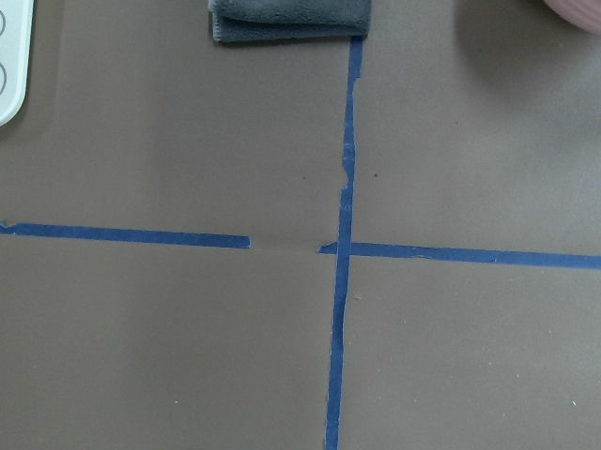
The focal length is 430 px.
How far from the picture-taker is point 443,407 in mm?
323

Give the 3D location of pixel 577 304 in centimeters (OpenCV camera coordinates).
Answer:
(20.5, 6.0, 32.3)

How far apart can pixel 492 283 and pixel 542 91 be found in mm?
152

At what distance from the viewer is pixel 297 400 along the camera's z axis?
0.327 m

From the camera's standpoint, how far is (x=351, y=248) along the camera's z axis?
331mm

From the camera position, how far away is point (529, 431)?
1.049 feet

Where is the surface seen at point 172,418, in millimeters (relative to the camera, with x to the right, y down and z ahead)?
(-98, 149, 330)

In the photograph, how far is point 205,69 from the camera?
0.342 m

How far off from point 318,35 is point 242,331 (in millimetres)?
235

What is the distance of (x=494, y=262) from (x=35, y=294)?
13.95 inches

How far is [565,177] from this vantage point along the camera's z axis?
0.328 metres

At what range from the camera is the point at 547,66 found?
0.332 metres

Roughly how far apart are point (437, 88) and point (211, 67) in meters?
0.176

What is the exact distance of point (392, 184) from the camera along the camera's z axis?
332 mm

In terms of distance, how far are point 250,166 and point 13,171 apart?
7.43 inches

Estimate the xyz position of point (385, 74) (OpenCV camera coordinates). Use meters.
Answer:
(0.065, -0.116, 0.336)

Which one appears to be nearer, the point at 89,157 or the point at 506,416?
the point at 506,416

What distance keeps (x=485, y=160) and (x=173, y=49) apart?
25.8cm

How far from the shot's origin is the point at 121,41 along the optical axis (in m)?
0.346
